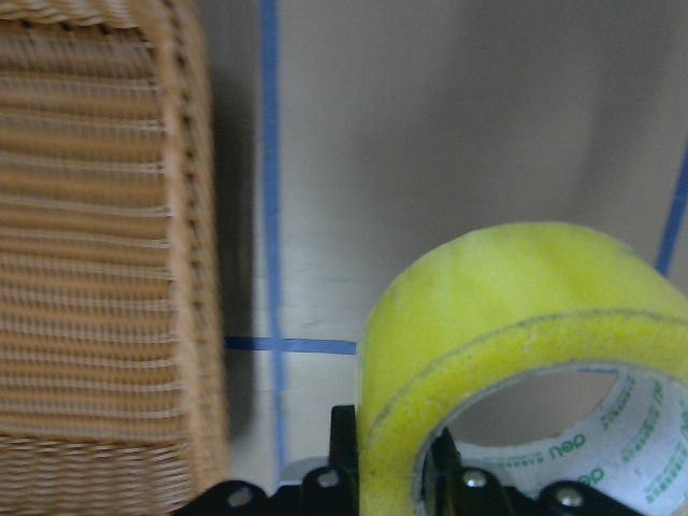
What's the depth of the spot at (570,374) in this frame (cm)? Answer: It's roughly 34.4cm from the lens.
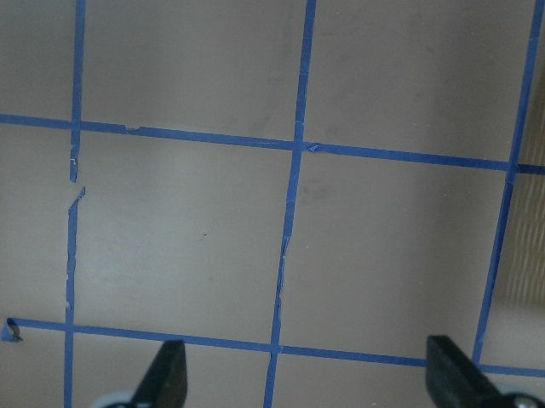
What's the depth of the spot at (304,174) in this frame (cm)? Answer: It's roughly 44.3cm from the lens.
